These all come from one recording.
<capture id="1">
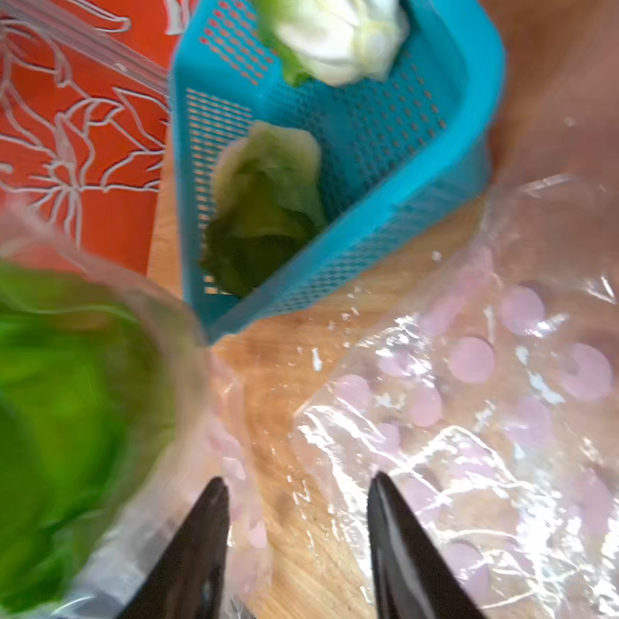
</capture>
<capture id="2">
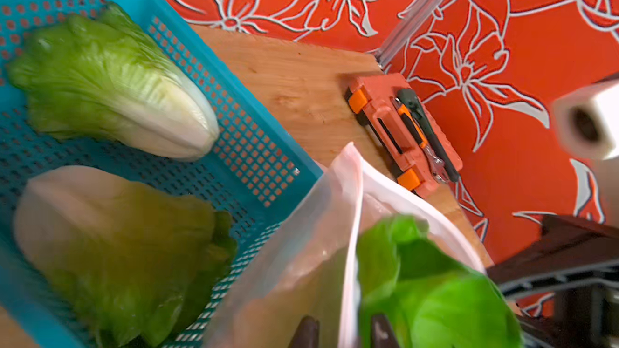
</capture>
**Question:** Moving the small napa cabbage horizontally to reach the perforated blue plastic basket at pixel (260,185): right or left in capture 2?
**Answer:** right

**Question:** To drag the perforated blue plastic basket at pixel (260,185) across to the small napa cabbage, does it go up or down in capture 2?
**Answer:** up

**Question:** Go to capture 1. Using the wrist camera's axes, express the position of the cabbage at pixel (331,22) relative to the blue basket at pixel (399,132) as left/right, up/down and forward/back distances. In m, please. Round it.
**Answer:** left 0.06; up 0.06; back 0.03

